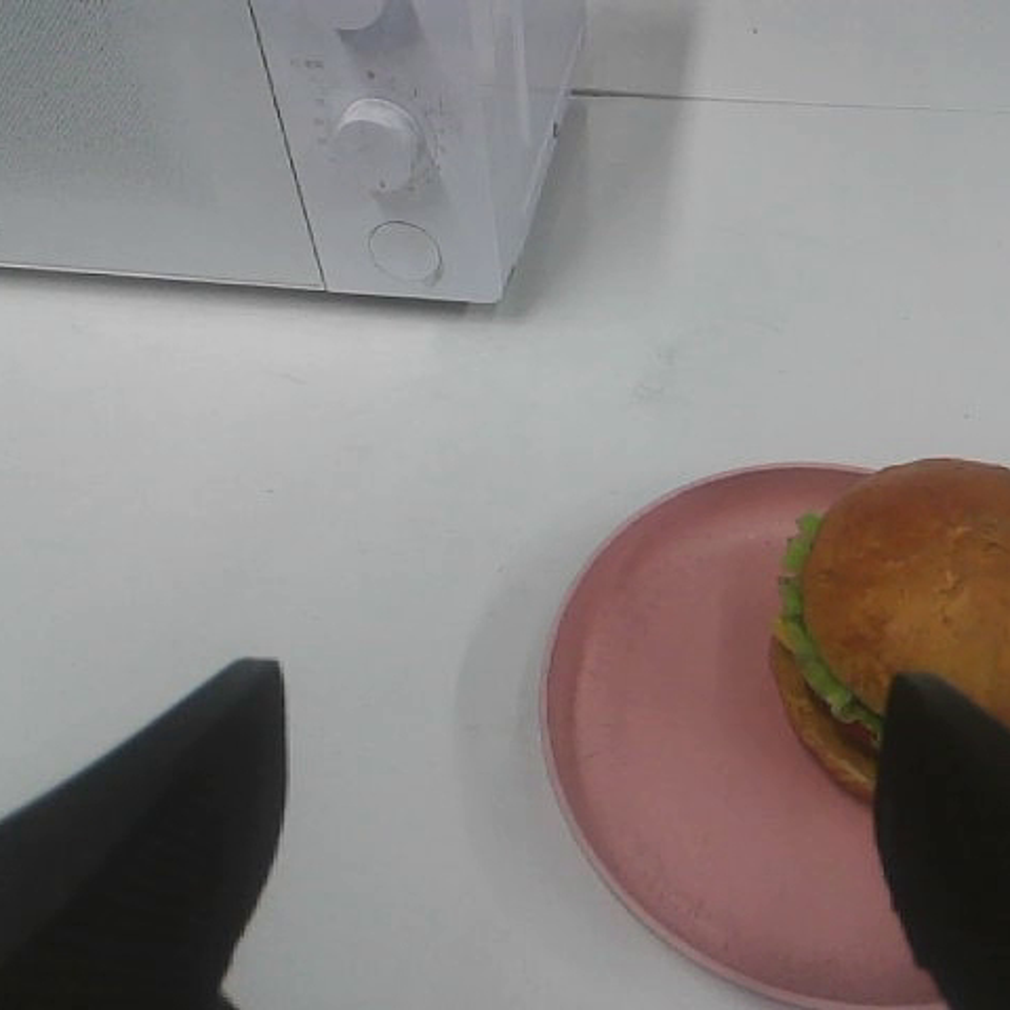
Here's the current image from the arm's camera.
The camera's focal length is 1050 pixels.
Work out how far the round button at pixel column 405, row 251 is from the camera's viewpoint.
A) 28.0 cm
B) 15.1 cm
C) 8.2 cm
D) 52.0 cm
D) 52.0 cm

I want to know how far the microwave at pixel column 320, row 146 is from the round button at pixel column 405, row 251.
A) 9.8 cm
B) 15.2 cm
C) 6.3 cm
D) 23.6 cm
C) 6.3 cm

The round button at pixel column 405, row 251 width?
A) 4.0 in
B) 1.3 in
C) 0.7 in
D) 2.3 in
B) 1.3 in

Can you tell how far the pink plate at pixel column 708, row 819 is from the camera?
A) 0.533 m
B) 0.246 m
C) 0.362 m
C) 0.362 m

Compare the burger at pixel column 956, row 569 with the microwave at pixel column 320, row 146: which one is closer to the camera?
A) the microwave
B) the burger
B) the burger

